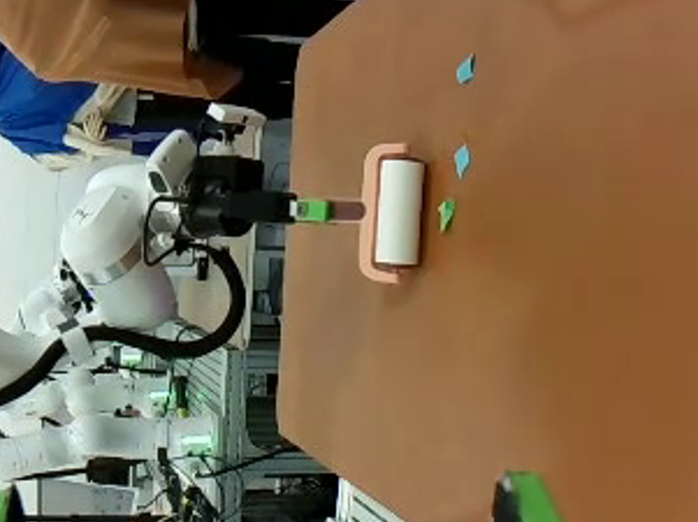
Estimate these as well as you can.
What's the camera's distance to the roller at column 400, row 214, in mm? 849
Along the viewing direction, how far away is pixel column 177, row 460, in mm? 2231
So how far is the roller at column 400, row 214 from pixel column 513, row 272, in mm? 168
